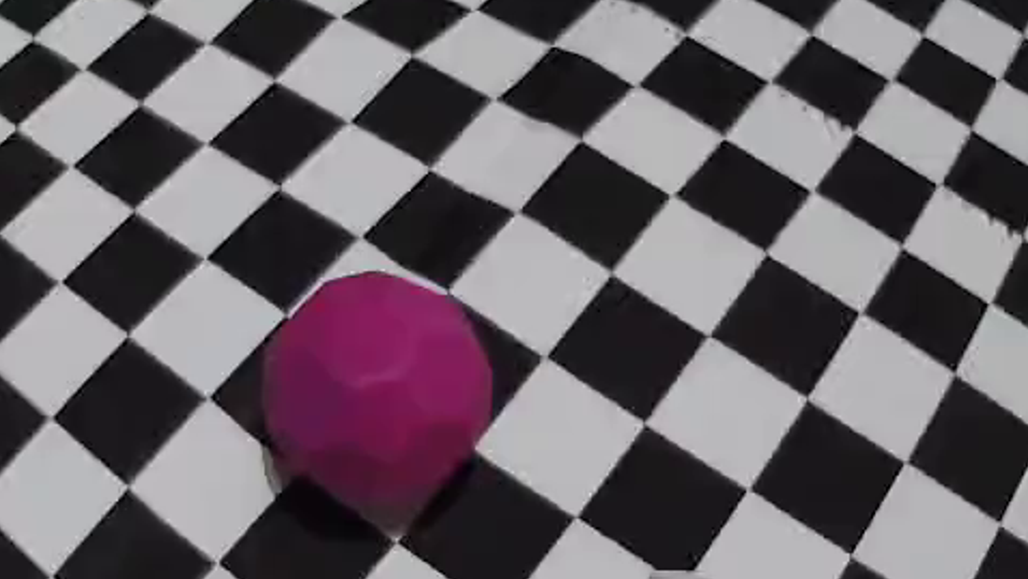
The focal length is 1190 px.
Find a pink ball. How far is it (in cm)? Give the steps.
Pixel: (375, 394)
Edge pixels: (271, 334), (474, 446)
Size in the image = sqrt((474 - 271)^2 + (446 - 334)^2) = 232 px
True size: about 3.4 cm
Depth = focal length * true size / size in the image = 1190 * 3.4 / 232 = 17.4 cm
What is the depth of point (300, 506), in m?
0.183
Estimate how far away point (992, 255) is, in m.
0.213
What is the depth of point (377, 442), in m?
0.161
